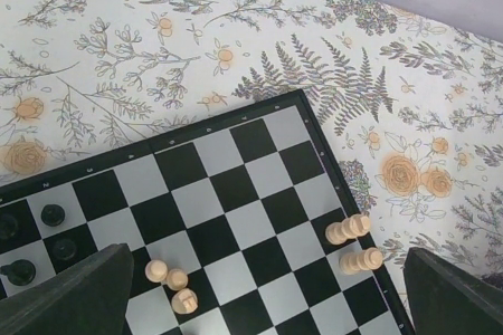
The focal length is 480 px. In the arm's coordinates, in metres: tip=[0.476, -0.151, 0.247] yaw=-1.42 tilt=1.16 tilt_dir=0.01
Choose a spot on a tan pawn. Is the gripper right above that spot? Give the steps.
Tan pawn: at (364, 259)
Spot straight below the gripper: (187, 295)
Offset right in the image: about 0.125 m
Offset up in the image: about 0.026 m
Image right, in the arm's axes = (cos(yaw), sin(yaw)) = (cos(-1.42), sin(-1.42)) = (0.150, -0.989)
Image up, in the arm's axes = (-sin(yaw), cos(yaw)) = (0.989, 0.150)
Move = offset right * image right + offset up * image up = 0.125 * (0.150, -0.989) + 0.026 * (0.989, 0.150) = (0.044, -0.120) m
Goal = tip + move = (0.476, -0.151) + (0.044, -0.120) = (0.520, -0.271) m
Length of the move = sqrt(0.044^2 + (-0.120)^2) = 0.128 m
Lined up (within 0.02 m)? 0.128 >= 0.02, so no
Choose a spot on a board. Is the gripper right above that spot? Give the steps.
Board: at (220, 197)
Spot straight below the gripper: (187, 295)
Offset right in the image: about 0.025 m
Offset up in the image: about 0.078 m
Image right, in the arm's axes = (cos(yaw), sin(yaw)) = (cos(-1.42), sin(-1.42)) = (0.150, -0.989)
Image up, in the arm's axes = (-sin(yaw), cos(yaw)) = (0.989, 0.150)
Move = offset right * image right + offset up * image up = 0.025 * (0.150, -0.989) + 0.078 * (0.989, 0.150) = (0.081, -0.013) m
Goal = tip + move = (0.476, -0.151) + (0.081, -0.013) = (0.557, -0.164) m
Length of the move = sqrt(0.081^2 + (-0.013)^2) = 0.082 m
Lined up (within 0.02 m)? 0.082 >= 0.02, so no
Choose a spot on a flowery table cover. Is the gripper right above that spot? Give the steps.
Flowery table cover: at (19, 46)
Spot straight below the gripper: (187, 295)
Offset right in the image: about -0.137 m
Offset up in the image: about 0.192 m
Image right, in the arm's axes = (cos(yaw), sin(yaw)) = (cos(-1.42), sin(-1.42)) = (0.150, -0.989)
Image up, in the arm's axes = (-sin(yaw), cos(yaw)) = (0.989, 0.150)
Move = offset right * image right + offset up * image up = -0.137 * (0.150, -0.989) + 0.192 * (0.989, 0.150) = (0.169, 0.164) m
Goal = tip + move = (0.476, -0.151) + (0.169, 0.164) = (0.645, 0.013) m
Length of the move = sqrt(0.169^2 + 0.164^2) = 0.235 m
Lined up (within 0.02 m)? 0.235 >= 0.02, so no
